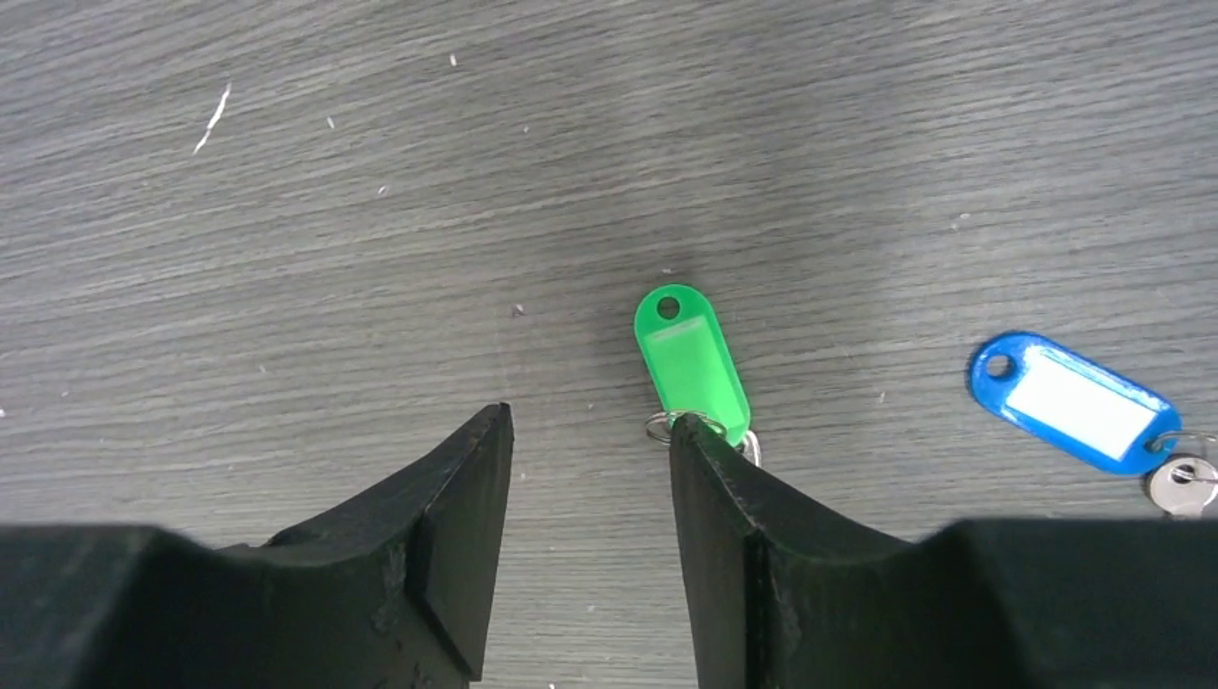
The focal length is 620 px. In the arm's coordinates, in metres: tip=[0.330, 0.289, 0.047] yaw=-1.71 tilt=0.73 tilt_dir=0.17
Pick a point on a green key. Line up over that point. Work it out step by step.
Green key: pixel (678, 333)
Spot straight below the gripper: (620, 393)
Offset right in the picture ≈ 0.017 m
Offset up in the picture ≈ 0.018 m
Picture right, in the arm's axes = (cos(yaw), sin(yaw)) = (cos(-1.71), sin(-1.71)) = (-0.139, -0.990)
Picture up, in the arm's axes = (-sin(yaw), cos(yaw)) = (0.990, -0.139)
Move = offset right × picture right + offset up × picture up = 0.017 × (-0.139, -0.990) + 0.018 × (0.990, -0.139) = (0.015, -0.019) m
Target = tip + move = (0.330, 0.289) + (0.015, -0.019) = (0.345, 0.270) m
Distance to move = √(0.015² + (-0.019)²) = 0.024 m
Lined up before the move (within 0.02 m)? 0.024 ≥ 0.02, so no
